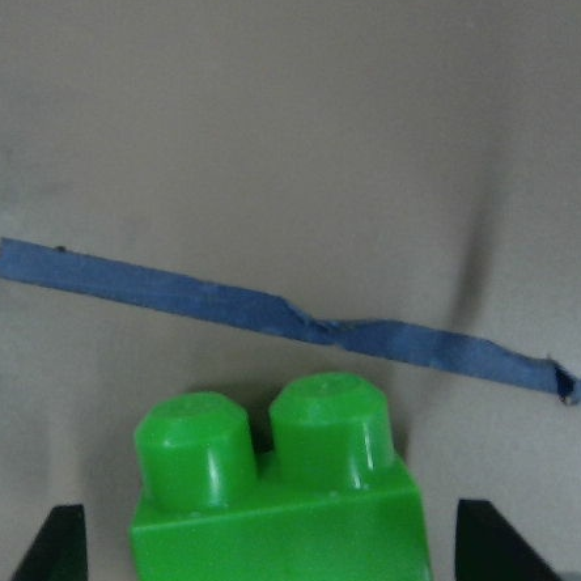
Operator: gap between jaw tips and the green block at (308, 525)?
A. 2.8 in
B. 0.6 in
C. 1.3 in
D. 5.9 in
Robot: C.
